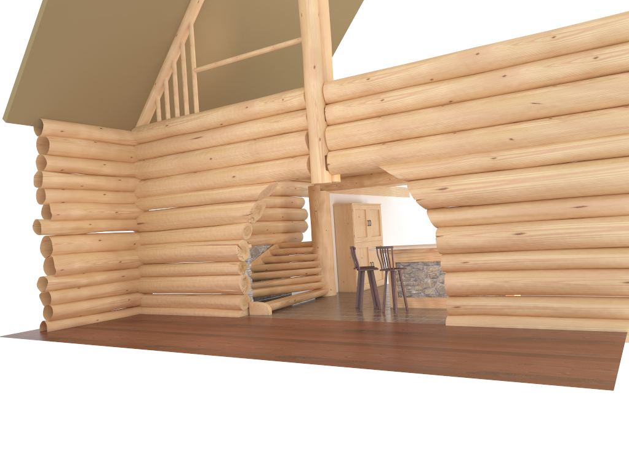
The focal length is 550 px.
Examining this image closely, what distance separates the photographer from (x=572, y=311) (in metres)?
8.07

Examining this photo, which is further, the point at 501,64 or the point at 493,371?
the point at 501,64

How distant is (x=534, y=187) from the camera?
8.25 metres

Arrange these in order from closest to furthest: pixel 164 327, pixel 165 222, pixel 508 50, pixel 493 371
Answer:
pixel 493 371, pixel 508 50, pixel 164 327, pixel 165 222

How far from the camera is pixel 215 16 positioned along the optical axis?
12784 millimetres

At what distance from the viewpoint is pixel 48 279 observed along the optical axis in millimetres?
11165

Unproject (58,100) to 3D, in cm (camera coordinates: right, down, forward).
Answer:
(-527, -280, 1125)

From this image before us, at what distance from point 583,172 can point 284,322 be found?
5713 mm

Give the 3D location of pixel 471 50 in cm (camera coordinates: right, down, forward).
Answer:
(252, -298, 878)

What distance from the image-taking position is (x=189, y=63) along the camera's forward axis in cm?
1313

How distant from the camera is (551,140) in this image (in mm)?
8191

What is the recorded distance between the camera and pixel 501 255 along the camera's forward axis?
339 inches

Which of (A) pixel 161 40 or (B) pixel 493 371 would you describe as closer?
(B) pixel 493 371

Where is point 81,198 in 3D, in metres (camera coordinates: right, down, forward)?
(-5.07, -0.82, 11.89)

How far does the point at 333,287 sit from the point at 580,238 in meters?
7.31

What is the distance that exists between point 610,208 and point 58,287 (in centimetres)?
1032

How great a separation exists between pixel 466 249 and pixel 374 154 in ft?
7.59

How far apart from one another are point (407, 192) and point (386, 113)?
10088mm

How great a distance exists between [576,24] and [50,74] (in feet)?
31.1

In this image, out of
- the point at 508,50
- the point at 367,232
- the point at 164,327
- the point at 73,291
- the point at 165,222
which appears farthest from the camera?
the point at 367,232

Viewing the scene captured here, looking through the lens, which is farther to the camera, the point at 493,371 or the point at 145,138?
the point at 145,138

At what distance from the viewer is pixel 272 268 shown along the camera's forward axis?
1397cm

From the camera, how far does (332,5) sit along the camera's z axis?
15.5 metres
